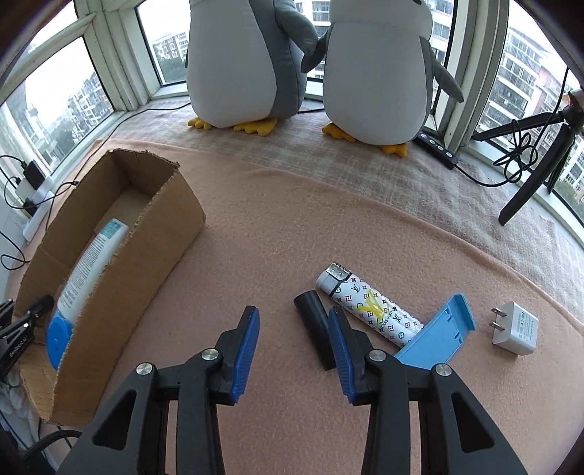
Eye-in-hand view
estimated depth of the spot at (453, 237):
16.8 cm
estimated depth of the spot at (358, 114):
19.9 cm
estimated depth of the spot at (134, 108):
40.5 cm
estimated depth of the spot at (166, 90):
39.3 cm
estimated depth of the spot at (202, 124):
27.9 cm
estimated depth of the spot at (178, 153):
25.5 cm
